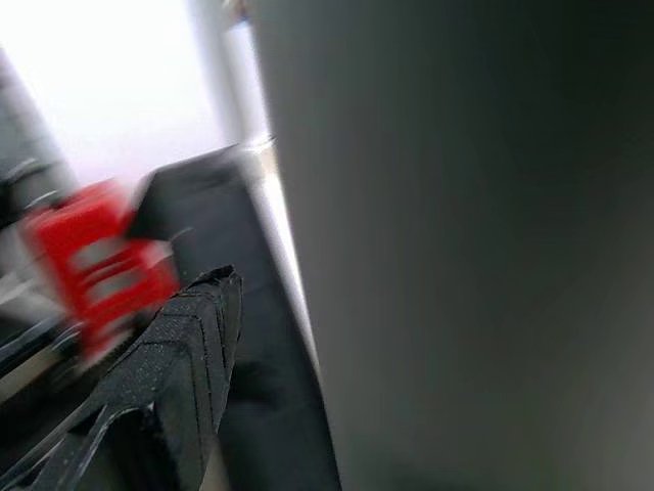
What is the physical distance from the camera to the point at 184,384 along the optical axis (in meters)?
0.068

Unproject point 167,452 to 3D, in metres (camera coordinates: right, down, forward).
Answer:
(-0.024, 0.033, 0.062)

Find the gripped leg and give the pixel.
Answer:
(460, 247)

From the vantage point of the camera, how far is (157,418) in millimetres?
60

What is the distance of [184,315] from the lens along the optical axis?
79mm

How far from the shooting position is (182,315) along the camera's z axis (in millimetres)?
79

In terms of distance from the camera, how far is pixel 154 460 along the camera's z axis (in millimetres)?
61

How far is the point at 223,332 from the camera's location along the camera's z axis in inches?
3.44

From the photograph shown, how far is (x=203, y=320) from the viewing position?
79 mm

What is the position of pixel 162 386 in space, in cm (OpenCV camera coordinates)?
(-2.4, 2.3, 6.2)

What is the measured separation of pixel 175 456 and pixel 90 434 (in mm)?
14

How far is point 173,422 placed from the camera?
6.4cm
